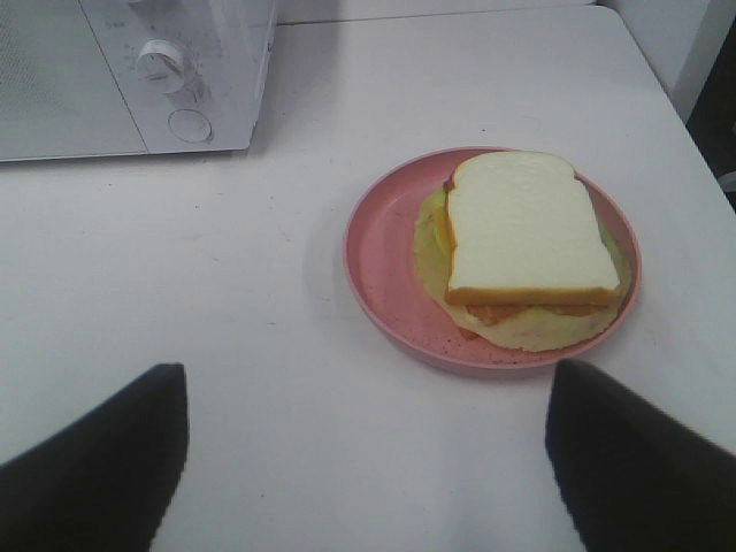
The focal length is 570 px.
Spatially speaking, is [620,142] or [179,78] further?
[620,142]

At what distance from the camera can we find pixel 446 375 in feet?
1.248

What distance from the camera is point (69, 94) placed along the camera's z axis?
476mm

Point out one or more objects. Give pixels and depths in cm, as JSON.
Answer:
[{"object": "sandwich", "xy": [523, 237], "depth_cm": 38.9}]

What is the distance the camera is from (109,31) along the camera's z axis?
1.419ft

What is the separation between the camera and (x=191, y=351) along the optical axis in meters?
0.407

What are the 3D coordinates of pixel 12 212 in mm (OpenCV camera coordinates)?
(-315, -36, 514)

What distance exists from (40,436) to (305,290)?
0.197m

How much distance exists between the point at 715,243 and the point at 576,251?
14.1 cm

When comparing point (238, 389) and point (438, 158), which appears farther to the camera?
point (438, 158)

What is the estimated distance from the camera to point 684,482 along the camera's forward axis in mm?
75

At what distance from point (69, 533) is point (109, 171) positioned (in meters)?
0.520

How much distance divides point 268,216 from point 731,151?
1.405 meters

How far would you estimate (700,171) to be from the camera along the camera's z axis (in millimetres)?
491

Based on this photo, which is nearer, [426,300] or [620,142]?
[426,300]

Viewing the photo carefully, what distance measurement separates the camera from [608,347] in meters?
0.387

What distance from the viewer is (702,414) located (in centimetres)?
35.4

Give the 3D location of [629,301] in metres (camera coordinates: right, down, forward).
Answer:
(0.168, 0.031, 0.371)
